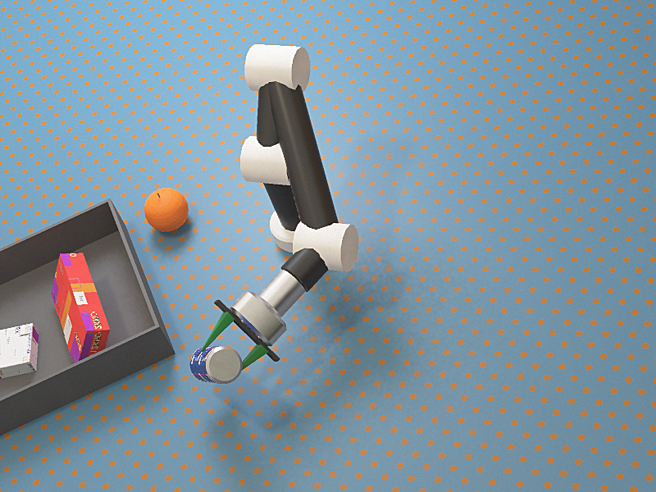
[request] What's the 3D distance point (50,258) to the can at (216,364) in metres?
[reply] approximately 0.53 m
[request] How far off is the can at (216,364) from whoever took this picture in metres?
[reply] approximately 2.14 m
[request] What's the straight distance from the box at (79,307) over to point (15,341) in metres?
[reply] approximately 0.15 m
